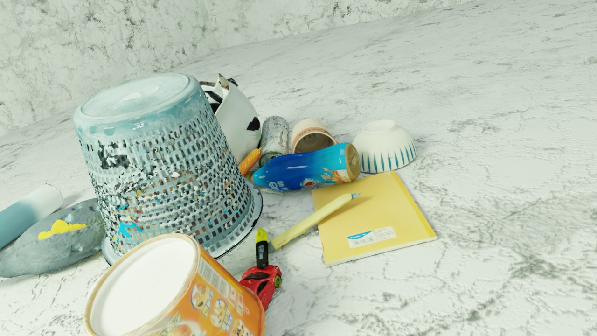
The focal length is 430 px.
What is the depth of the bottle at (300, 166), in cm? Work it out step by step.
Edge pixels: (253, 180), (359, 159)
Physical size parallel to the image plane ≈ 18.8 cm
Size in pixels = √((359 − 253)² + (180 − 159)²) = 108 px
Depth = focal length × physical size / size in pixels = 430 × 18.8 / 108 = 74.9 cm
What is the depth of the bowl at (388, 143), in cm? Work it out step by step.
Edge pixels: (351, 143), (414, 143)
Physical size parallel to the image plane ≈ 11.2 cm
Size in pixels = 414 − 351 = 63 px
Depth = focal length × physical size / size in pixels = 430 × 11.2 / 63 = 76.4 cm
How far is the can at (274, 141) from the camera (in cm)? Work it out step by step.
Edge pixels: (267, 117), (264, 164)
Physical size parallel to the image plane ≈ 9.3 cm
Size in pixels = √((267 − 264)² + (164 − 117)²) = 47 px
Depth = focal length × physical size / size in pixels = 430 × 9.3 / 47 = 85.1 cm
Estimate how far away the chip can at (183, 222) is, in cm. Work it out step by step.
Edge pixels: (109, 221), (243, 219)
Physical size parallel to the image plane ≈ 21.2 cm
Size in pixels = √((243 − 109)² + (221 − 219)²) = 134 px
Depth = focal length × physical size / size in pixels = 430 × 21.2 / 134 = 68.0 cm
